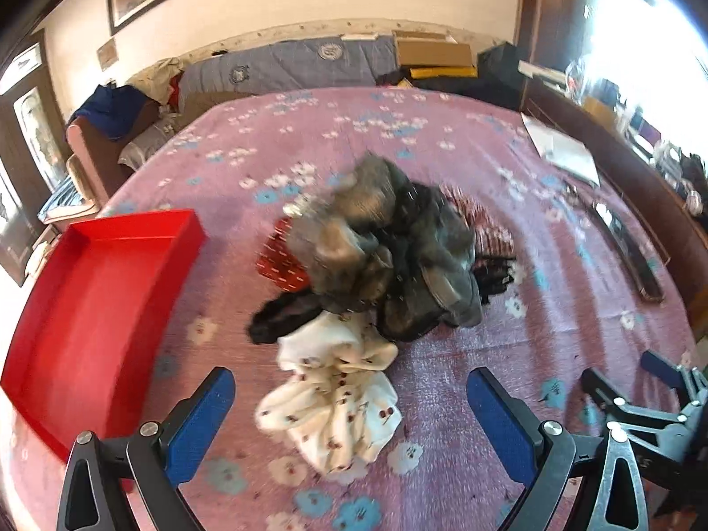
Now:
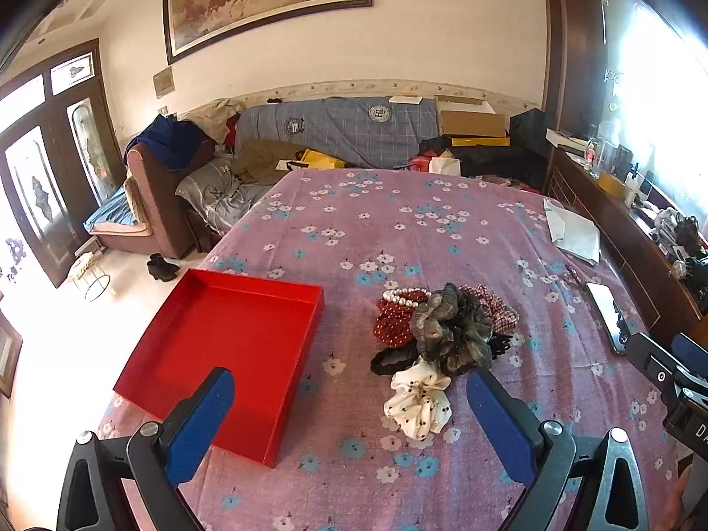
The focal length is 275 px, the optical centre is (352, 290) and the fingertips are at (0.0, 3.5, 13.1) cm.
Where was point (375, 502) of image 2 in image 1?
out of view
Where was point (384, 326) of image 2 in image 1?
[272, 254]
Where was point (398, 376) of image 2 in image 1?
[283, 347]
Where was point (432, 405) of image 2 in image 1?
[354, 409]
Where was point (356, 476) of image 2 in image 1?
[235, 524]
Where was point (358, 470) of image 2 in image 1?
[237, 514]
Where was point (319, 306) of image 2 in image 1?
[186, 238]
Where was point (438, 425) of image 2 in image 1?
[373, 446]
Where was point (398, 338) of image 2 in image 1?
[295, 274]
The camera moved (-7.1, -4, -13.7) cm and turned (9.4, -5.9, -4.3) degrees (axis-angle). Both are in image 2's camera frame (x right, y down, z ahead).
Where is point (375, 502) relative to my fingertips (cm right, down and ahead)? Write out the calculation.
Same point in image 1: out of view, so can't triangulate
Depth by eye ~ 20.2 cm
Right of the camera ~ 2.2 cm
Down from the camera ~ 20.1 cm
Offset = (right, down, depth) - fingertips = (2.2, 20.1, 20.2) - (0.0, 3.5, 13.1) = (2.2, 16.6, 7.1) cm
Would closing now pinch that exact spot? no
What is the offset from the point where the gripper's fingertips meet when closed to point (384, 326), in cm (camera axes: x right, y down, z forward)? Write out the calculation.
Same point in image 1: (272, 254)
Lens distortion: small
With the camera's turn undone = (272, 254) rotated by (-9.4, 5.9, 4.3) degrees = (304, 295)
Disparity in x = 304 - 384 = -80 px
Pixels from centre = 304 - 352 = -48 px
Depth = (focal length * move right - pixels from centre * move ahead) / disparity = (275 * (-7.1) - (-48) * (-13.7)) / (-80) = (-1952.5 - 657.6) / (-80) = -2610.1 / (-80) = 32.6 cm
Right of the camera ~ 3.9 cm
Down from the camera ~ 4.4 cm
Offset = (right, down, depth) - fingertips = (3.9, 4.4, 32.6) - (0.0, 3.5, 13.1) = (3.9, 0.9, 19.5) cm
Would closing now pinch that exact spot? no
